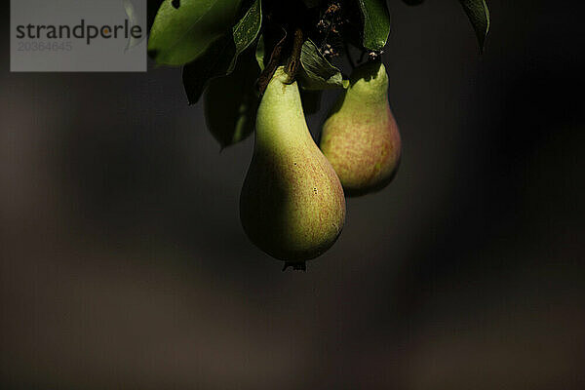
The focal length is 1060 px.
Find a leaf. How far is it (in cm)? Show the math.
Position in the image: (233, 103)
Endpoints: (221, 147), (248, 51)
Span in pixels = √((248 - 221)² + (147 - 51)²) = 100 px
Actual span ≈ 5.7 cm
Depth = focal length × actual span / span in pixels = 1060 × 5.7 / 100 = 60.4 cm
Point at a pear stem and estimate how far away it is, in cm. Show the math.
Position in the image: (294, 57)
Endpoints: (290, 83), (299, 28)
Span in pixels = √((299 - 290)² + (83 - 28)²) = 56 px
Actual span ≈ 2.9 cm
Depth = focal length × actual span / span in pixels = 1060 × 2.9 / 56 = 54.9 cm
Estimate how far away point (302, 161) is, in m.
0.56
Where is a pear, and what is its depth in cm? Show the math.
Position in the image: (289, 181)
Endpoints: (277, 70), (300, 263)
Span in pixels = √((300 - 277)² + (263 - 70)²) = 194 px
Actual span ≈ 10.1 cm
Depth = focal length × actual span / span in pixels = 1060 × 10.1 / 194 = 55.2 cm
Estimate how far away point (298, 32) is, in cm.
53.9
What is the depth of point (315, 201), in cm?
55.0
